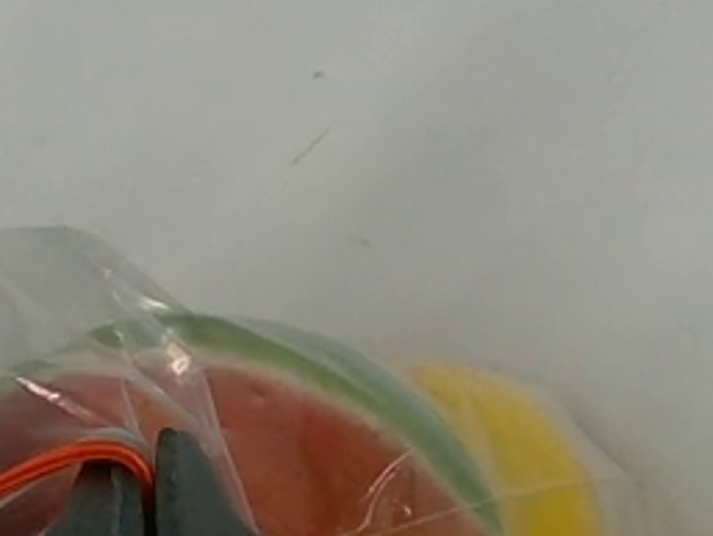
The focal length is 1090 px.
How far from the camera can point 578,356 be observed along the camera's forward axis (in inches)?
12.65

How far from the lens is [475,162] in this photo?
1.189 ft

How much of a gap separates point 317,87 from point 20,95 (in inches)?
5.68

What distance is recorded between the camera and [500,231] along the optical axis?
1.142 ft

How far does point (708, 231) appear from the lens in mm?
325

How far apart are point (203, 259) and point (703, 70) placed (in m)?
0.169

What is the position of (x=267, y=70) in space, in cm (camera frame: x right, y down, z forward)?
(-3.4, -7.4, 41.3)

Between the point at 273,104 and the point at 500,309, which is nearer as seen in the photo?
the point at 500,309

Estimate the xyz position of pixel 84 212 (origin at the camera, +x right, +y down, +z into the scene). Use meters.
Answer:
(-0.106, -0.022, 0.416)

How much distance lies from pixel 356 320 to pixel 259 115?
9.7cm

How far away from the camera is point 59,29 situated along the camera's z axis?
1.541 ft

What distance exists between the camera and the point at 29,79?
464 mm

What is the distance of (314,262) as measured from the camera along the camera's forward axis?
36.7cm

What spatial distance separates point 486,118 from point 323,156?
5.7 cm

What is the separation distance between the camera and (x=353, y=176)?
14.86 inches
